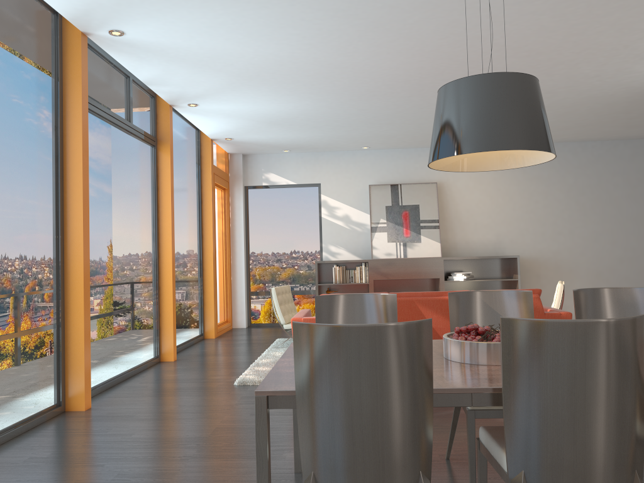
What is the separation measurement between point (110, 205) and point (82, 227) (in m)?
1.01

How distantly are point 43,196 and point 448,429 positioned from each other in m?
3.50

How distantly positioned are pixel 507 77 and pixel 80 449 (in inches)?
132

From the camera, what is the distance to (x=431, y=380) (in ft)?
6.14

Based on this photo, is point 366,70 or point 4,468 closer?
point 4,468

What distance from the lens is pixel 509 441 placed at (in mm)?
1866

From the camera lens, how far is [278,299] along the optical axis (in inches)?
291

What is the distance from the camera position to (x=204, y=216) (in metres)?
8.79

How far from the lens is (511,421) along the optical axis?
6.08ft

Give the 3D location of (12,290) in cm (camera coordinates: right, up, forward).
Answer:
(-219, -38, 395)

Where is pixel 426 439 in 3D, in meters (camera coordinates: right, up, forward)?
(0.35, -0.68, 1.87)

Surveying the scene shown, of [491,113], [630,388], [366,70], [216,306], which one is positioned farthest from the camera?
[216,306]

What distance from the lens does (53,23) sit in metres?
4.61

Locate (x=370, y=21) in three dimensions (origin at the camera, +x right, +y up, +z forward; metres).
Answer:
(0.40, 1.79, 4.65)

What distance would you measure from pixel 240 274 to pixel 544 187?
563cm

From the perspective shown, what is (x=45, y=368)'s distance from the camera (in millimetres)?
4338

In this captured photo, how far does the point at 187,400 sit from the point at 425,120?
5.21m

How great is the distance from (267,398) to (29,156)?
126 inches

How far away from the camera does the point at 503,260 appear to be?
32.0 feet

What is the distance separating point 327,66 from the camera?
225 inches

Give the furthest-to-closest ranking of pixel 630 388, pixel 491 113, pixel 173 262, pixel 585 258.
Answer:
pixel 585 258 → pixel 173 262 → pixel 491 113 → pixel 630 388

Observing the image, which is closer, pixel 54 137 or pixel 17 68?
pixel 17 68

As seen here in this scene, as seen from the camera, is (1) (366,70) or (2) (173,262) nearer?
(1) (366,70)
